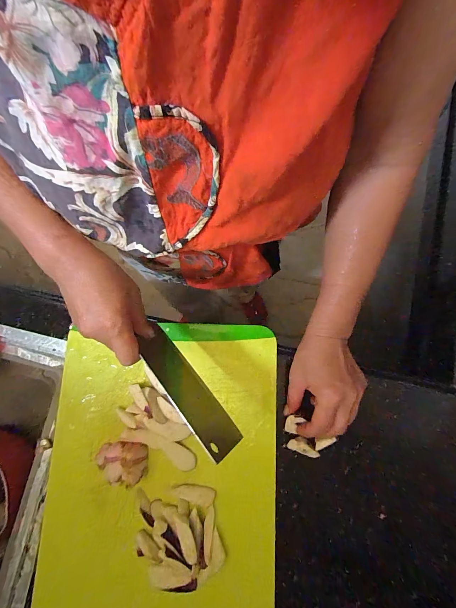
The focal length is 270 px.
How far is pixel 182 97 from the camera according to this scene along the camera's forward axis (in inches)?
6.32

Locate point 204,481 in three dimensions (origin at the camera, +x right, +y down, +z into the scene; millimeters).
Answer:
(-29, 220, 338)

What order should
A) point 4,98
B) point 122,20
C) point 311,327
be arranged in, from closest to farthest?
point 122,20, point 4,98, point 311,327

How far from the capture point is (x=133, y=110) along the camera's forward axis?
6.36 inches

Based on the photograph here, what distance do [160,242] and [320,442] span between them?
0.958ft

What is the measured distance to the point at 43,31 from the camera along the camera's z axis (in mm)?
136

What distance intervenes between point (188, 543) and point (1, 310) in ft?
1.384

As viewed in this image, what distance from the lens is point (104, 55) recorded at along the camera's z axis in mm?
145

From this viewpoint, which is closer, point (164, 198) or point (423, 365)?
point (164, 198)

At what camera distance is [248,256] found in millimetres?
353

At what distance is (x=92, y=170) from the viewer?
19.6 centimetres

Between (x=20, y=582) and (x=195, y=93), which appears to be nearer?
(x=195, y=93)

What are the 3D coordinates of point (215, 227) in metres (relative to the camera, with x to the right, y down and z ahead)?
(-0.011, -0.067, 0.241)

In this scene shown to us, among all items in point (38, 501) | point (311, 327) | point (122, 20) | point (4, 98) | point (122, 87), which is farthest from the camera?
point (38, 501)

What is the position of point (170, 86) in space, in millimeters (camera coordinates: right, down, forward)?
(-33, -124, 155)

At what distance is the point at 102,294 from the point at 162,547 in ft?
0.976

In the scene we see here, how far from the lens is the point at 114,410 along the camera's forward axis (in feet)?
1.187

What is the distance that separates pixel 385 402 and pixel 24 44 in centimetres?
54.4

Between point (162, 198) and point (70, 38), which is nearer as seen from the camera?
point (70, 38)

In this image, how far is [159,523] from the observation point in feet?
1.045

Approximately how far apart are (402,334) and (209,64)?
0.436m

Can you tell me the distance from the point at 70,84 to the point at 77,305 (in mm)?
169

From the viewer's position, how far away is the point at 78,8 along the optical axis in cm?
12.5
